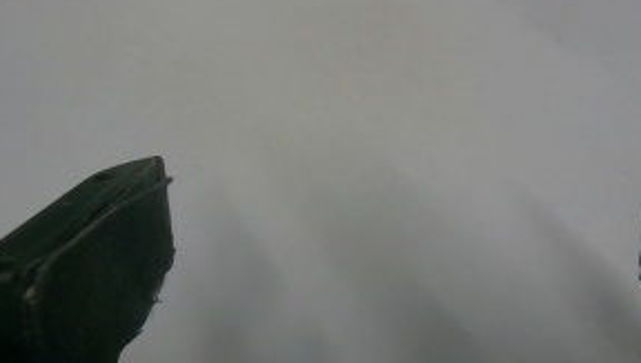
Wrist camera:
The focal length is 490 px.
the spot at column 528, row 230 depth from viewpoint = 0.149 m
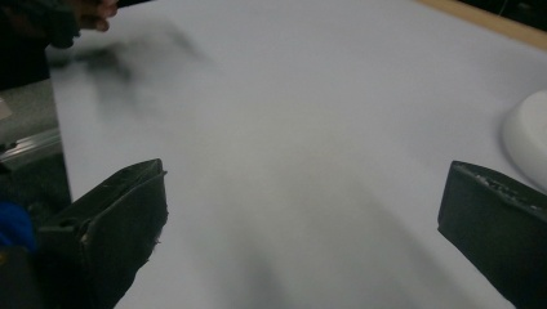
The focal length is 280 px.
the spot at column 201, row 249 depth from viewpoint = 0.192 m
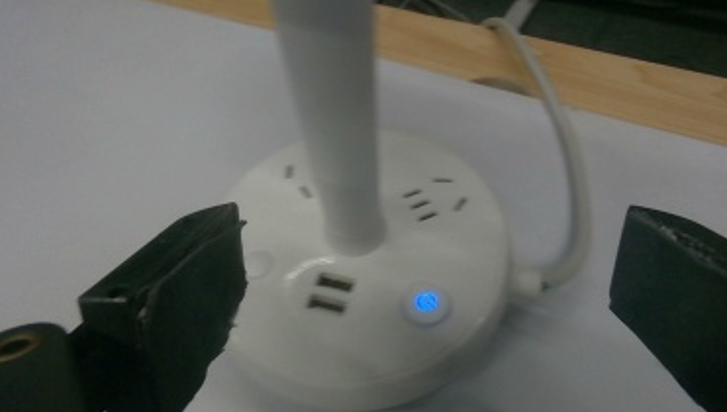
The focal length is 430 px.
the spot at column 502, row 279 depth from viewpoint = 0.150 m
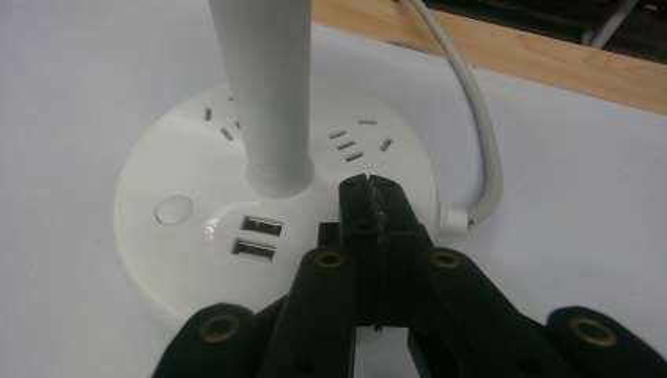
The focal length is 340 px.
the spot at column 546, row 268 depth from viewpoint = 0.145 m
